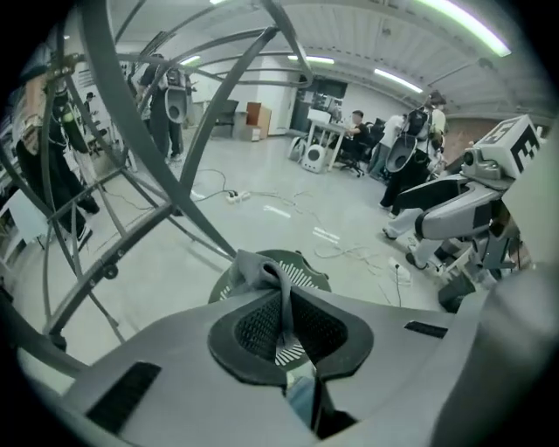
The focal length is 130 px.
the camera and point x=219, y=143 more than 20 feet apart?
no
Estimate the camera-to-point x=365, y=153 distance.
around 7.2 feet
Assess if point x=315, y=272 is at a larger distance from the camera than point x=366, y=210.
no
